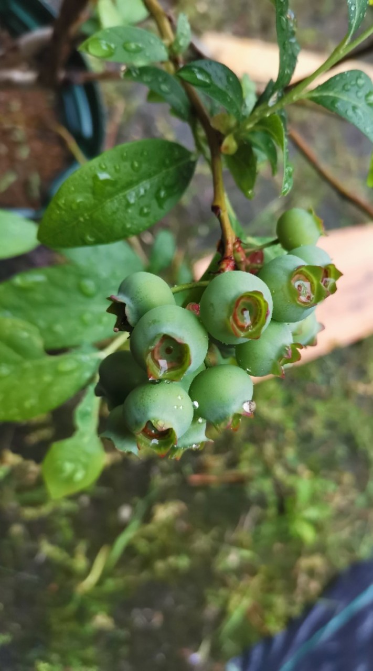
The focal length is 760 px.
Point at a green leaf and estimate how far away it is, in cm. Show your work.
Pixel: (118, 193)
Edges: (39, 237), (191, 154)
Apparent span = sqrt((191 - 39)^2 + (237 - 154)^2) = 173 px
Real span ≈ 3.4 cm
Depth = focal length * real span / apparent span = 760 * 3.4 / 173 = 14.9 cm
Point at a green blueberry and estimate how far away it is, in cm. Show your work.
Pixel: (169, 343)
Edges: (129, 345), (208, 339)
Apparent span = sqrt((208 - 129)^2 + (345 - 339)^2) = 79 px
Real span ≈ 1.2 cm
Depth = focal length * real span / apparent span = 760 * 1.2 / 79 = 11.5 cm
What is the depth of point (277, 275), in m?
0.12
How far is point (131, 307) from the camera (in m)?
0.12
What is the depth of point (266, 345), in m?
0.12
